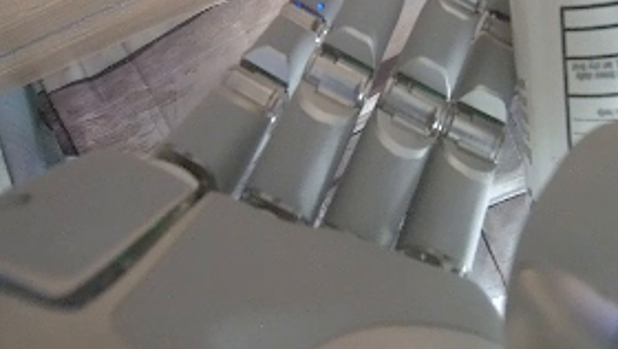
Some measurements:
- Is point (23, 62) nearer than 1100 millimeters to the camera or not? (Y/N)
= Y
- Depth estimate for point (488, 224), please. Use millimeters. Digits only.
= 686
- How far is point (124, 62) from where the picture was taken, in millimeters? Digits only.
= 763
- So how far is point (168, 54) from point (124, 62), in millimeters? Digits only.
= 72
- Guess how far point (168, 54) is from the lens. Use millimeters. Digits only.
= 739
- What's the camera depth reading for point (175, 58), in millimeters? Digits only.
= 739
- What's the depth to point (237, 5), in millimeters? Digits only.
= 687
